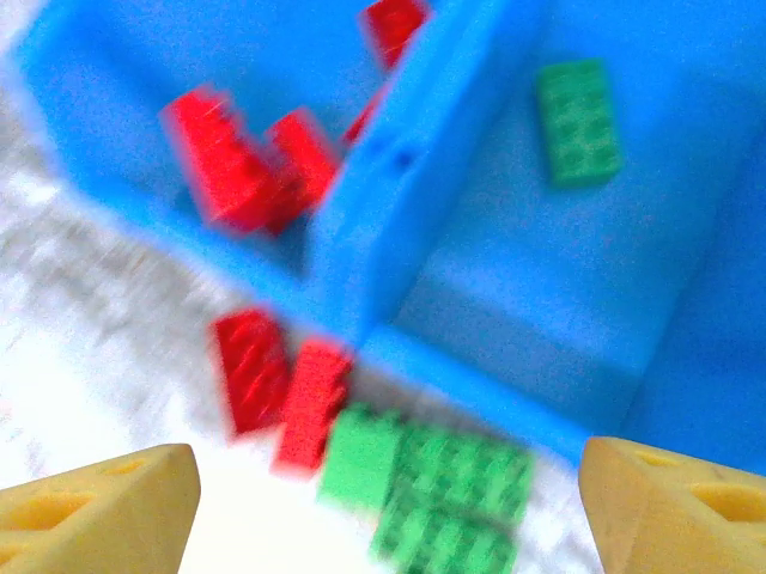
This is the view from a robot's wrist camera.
**Is the green block seen at column 572, row 90's center x pixel coordinate greater than the red lego seen at column 248, row 337's?**
yes

**If this image were projected onto a thin screen and watched from behind the screen, would the red lego seen at column 248, row 337 appear to the right or left of the green brick seen at column 469, row 475?**
right

**Which of the green block seen at column 572, row 90 or the green brick seen at column 469, row 475 survives longer if the picture is cropped upward from its bottom?**
the green block

**If a gradient fades the image to black at its top edge, which of the green brick seen at column 469, row 475 or the green block seen at column 572, row 90 would be dimmed more?**
the green block

